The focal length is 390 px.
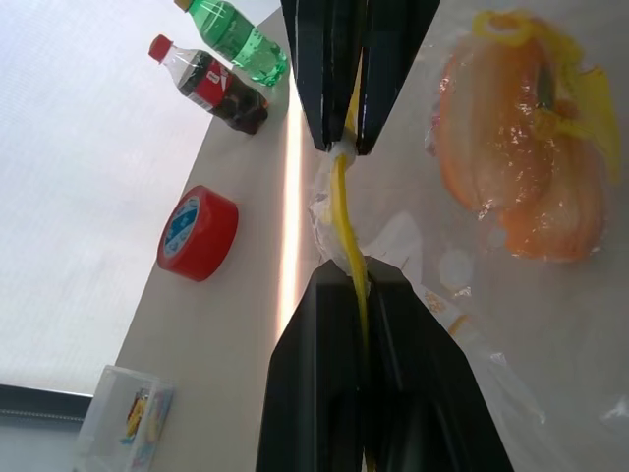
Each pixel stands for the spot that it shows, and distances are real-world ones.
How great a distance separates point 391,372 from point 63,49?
2.927 ft

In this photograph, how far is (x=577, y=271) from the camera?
17.9cm

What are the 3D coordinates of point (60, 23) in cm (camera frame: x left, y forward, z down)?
(46.9, 71.4, -40.1)

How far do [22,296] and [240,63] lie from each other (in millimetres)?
558

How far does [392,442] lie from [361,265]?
0.031 m

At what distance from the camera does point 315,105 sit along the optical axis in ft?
0.261

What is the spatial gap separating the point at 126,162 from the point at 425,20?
0.820 meters

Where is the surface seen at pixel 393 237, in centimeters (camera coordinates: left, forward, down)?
(-5.4, 27.1, -0.2)

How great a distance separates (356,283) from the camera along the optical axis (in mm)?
76

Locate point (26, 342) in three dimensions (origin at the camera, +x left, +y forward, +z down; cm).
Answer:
(51.3, 69.1, 18.0)

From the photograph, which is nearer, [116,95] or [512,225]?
[512,225]

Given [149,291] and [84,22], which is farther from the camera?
[84,22]

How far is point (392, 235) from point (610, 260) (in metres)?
0.127

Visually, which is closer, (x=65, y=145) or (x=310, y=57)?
(x=310, y=57)

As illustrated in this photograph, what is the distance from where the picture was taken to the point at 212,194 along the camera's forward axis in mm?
479

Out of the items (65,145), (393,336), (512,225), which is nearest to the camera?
(393,336)

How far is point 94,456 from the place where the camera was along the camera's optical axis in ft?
1.304

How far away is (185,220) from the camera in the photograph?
18.95 inches

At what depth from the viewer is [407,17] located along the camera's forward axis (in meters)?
0.079

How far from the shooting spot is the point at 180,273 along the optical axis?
18.55 inches

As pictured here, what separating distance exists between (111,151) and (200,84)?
0.393 meters

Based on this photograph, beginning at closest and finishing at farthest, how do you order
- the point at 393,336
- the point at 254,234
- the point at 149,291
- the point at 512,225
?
the point at 393,336 → the point at 512,225 → the point at 254,234 → the point at 149,291

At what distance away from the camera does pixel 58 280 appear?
2.356ft
